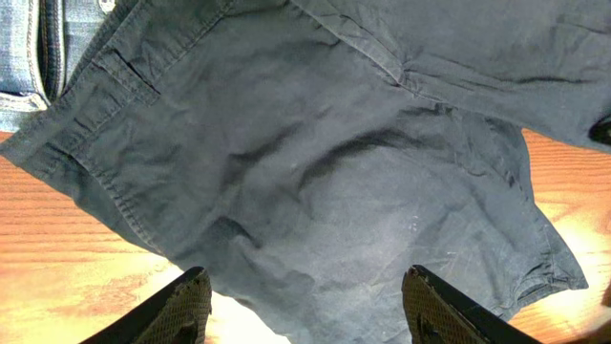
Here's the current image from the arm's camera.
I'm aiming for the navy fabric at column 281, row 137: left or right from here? Left.
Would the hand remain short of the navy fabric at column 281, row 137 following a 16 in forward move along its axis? Nope.
